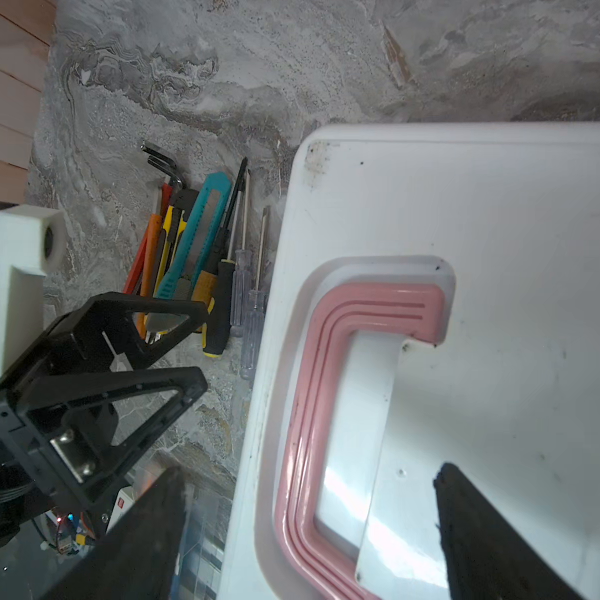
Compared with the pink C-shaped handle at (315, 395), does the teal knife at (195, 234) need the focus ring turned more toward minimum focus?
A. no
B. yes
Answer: A. no
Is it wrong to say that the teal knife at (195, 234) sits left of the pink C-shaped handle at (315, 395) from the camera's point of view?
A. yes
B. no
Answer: B. no
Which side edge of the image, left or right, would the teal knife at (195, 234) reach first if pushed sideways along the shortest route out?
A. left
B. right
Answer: A. left
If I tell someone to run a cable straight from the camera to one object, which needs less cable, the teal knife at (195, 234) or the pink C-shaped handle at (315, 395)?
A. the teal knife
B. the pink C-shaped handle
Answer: B. the pink C-shaped handle
